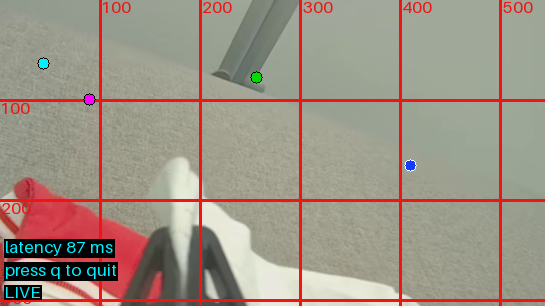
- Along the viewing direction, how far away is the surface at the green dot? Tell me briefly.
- 823 millimeters, roughly.
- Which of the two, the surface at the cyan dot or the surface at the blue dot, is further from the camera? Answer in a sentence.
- I'd go with the surface at the blue dot.
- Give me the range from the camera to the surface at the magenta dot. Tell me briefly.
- 296 millimeters.
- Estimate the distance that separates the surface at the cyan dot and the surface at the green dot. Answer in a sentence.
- That's roughly 535 millimeters.
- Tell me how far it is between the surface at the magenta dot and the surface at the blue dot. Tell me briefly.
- Looks like 313 millimeters.
